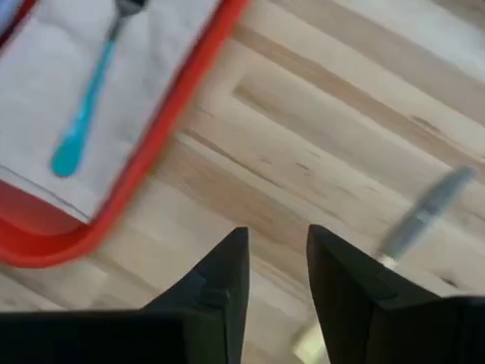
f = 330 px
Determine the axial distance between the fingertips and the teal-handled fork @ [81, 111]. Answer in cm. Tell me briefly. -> Roughly 17.0 cm ahead of the tips.
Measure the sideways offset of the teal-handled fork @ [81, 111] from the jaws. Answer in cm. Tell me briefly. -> Best guess: 14.3 cm left.
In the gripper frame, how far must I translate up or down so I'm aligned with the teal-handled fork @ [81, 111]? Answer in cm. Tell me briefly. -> 1.6 cm up in the tool frame.
